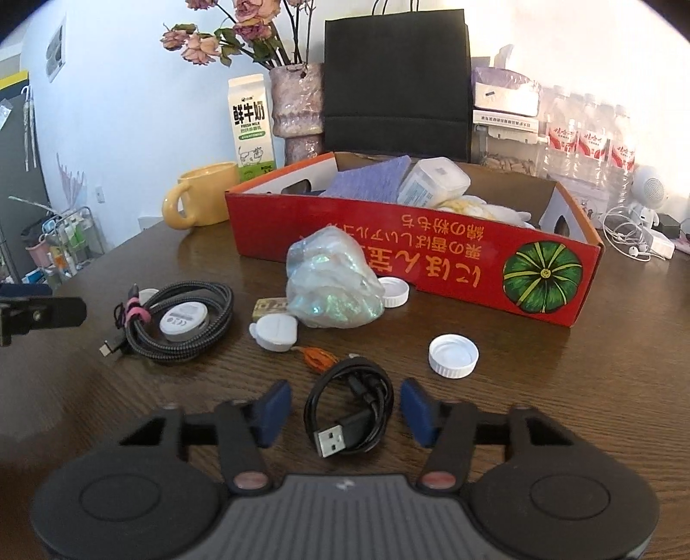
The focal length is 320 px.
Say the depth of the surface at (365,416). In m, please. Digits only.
0.144
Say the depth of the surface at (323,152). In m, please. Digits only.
0.575
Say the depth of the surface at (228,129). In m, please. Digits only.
0.712
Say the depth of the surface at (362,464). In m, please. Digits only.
0.139
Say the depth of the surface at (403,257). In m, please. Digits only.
0.241
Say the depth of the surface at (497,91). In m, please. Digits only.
0.345
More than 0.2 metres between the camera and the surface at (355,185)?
yep
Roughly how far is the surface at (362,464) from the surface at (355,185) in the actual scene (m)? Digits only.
0.285
